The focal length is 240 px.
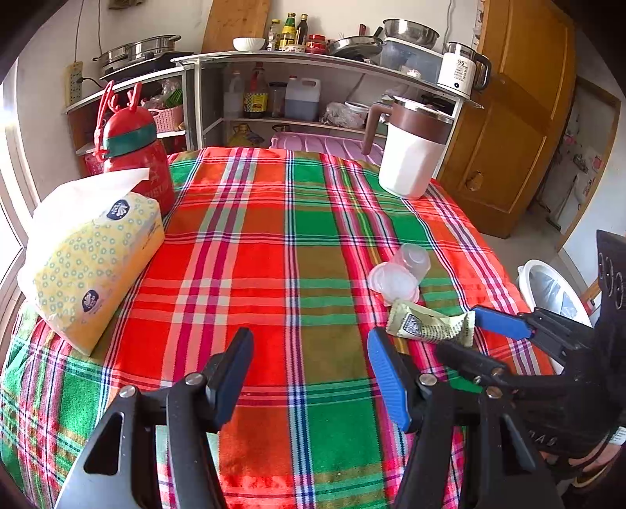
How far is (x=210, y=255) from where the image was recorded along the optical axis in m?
0.196

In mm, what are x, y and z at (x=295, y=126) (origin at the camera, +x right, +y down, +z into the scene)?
(-71, -702, 1036)

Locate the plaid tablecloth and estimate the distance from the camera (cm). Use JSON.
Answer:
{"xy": [274, 255], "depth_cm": 20.7}

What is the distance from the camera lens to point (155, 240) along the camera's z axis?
0.596ft

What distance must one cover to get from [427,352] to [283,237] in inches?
6.35

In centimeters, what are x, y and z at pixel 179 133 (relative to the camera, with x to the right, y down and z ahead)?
(-49.4, -51.4, 70.9)

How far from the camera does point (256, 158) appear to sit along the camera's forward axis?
1.043ft

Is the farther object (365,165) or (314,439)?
(365,165)

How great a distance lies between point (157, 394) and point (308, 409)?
0.090 metres

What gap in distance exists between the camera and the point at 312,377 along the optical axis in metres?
0.141

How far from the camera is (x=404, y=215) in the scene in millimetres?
272

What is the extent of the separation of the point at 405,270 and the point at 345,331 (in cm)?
6.1

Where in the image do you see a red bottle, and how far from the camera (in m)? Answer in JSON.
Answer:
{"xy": [137, 157], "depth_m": 0.171}

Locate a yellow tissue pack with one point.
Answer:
[98, 262]

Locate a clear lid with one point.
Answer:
[393, 282]

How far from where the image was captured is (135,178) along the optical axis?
149 millimetres

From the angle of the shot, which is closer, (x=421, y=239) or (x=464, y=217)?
(x=421, y=239)

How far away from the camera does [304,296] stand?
18.2 centimetres

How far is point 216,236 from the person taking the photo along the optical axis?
0.211 meters

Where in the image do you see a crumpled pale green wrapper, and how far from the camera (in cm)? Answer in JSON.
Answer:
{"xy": [429, 323], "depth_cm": 16.5}

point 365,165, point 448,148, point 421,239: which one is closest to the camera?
point 421,239
